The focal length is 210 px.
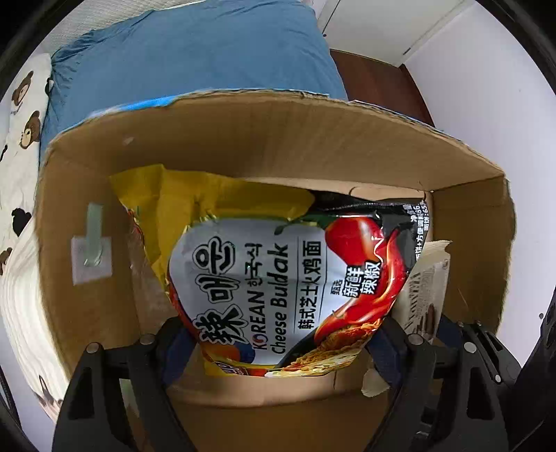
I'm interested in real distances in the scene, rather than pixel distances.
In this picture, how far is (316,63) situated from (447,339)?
2.509 feet

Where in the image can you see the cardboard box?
(263,138)

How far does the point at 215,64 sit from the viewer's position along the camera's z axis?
0.476 m

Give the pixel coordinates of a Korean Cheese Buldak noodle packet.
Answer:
(278, 288)

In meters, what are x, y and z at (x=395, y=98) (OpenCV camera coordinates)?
(0.857, -1.022, 1.183)

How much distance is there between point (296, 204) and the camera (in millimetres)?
64

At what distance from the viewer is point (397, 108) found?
117.8 cm

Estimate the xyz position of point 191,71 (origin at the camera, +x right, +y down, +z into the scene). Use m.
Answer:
(-0.272, -0.501, 0.465)

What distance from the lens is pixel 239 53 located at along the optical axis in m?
0.487

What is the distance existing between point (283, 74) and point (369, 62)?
132.4 centimetres

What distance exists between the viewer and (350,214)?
0.206 feet

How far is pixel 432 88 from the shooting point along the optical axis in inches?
42.70

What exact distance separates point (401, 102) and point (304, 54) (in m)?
1.157

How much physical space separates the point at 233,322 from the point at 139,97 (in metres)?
0.714

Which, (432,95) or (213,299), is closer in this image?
(213,299)

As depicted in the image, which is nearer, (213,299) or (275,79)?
(213,299)

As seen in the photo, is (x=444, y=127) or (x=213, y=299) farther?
(x=444, y=127)

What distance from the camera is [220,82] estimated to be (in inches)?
18.75

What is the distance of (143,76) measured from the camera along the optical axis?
1.438ft
